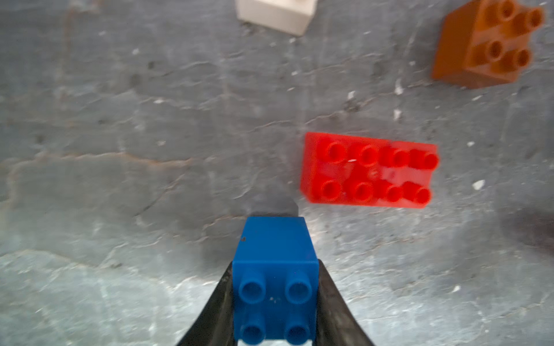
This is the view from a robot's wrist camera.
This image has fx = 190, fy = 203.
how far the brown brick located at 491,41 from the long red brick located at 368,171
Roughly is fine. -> 0.08 m
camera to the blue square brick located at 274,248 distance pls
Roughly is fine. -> 0.08 m
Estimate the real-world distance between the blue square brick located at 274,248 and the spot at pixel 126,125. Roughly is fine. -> 0.09 m
